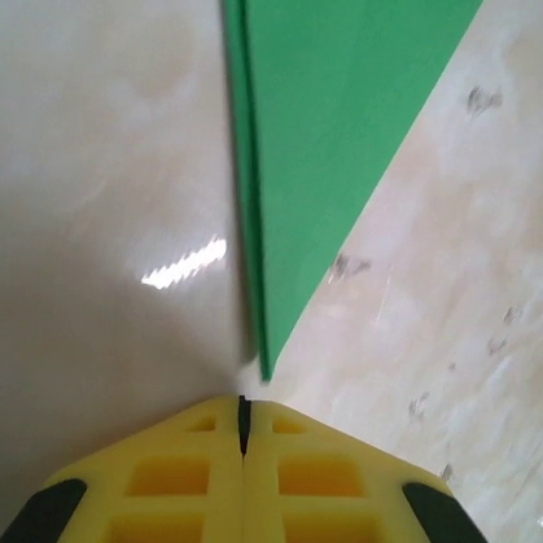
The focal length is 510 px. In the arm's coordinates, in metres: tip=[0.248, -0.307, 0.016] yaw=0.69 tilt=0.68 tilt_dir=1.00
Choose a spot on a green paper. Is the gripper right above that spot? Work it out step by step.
Green paper: at (347, 20)
Going straight down, the gripper lands at: (235, 420)
Offset right in the image ≈ 0.021 m
Offset up in the image ≈ 0.071 m
Image right, in the arm's axes = (cos(yaw), sin(yaw)) = (cos(0.69), sin(0.69)) = (0.771, 0.637)
Image up, in the arm's axes = (-sin(yaw), cos(yaw)) = (-0.637, 0.771)
Move = offset right × image right + offset up × image up = 0.021 × (0.771, 0.637) + 0.071 × (-0.637, 0.771) = (-0.029, 0.068) m
Goal = tip + move = (0.248, -0.307) + (-0.029, 0.068) = (0.219, -0.239) m
Distance to move = √((-0.029)² + 0.068²) = 0.074 m
Lined up (within 0.02 m)? 0.074 ≥ 0.02, so no
